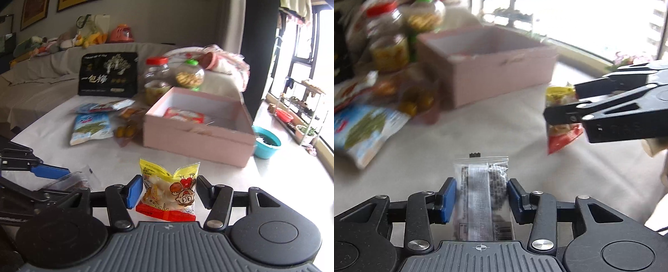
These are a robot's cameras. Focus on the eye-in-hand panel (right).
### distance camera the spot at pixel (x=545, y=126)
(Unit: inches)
10.9 in

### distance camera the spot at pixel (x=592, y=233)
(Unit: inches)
2.6 in

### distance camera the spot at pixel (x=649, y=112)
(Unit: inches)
4.0 in

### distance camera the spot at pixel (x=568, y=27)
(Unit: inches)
87.7 in

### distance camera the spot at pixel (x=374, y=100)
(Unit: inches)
11.5 in

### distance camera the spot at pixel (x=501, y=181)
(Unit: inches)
5.7 in

